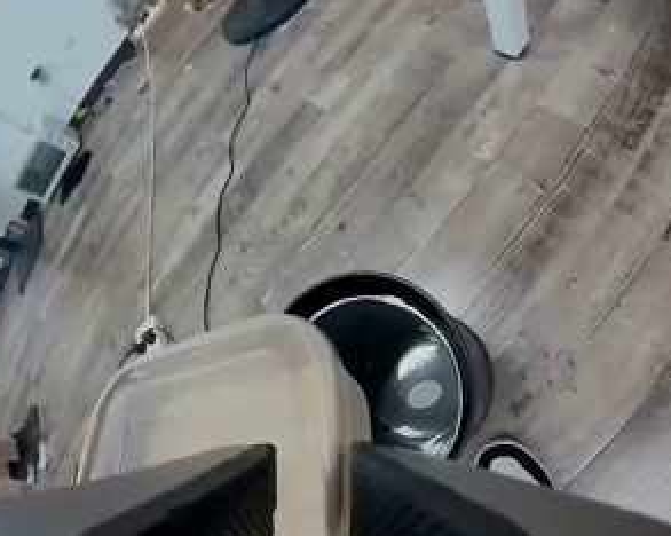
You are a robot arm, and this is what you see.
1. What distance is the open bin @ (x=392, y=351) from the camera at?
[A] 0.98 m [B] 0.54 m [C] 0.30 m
B
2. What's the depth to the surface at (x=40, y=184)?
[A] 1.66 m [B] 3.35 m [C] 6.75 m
A
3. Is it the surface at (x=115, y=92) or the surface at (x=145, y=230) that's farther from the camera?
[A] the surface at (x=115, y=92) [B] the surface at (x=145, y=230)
A
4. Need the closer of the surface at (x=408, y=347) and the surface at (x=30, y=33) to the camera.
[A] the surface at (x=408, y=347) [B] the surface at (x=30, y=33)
A
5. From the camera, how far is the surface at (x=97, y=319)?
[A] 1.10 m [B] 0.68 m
A
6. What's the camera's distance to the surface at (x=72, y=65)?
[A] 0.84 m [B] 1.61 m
B
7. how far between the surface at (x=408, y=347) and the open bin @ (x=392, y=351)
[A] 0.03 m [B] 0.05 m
A
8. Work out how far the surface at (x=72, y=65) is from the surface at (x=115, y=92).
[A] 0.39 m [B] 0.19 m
A
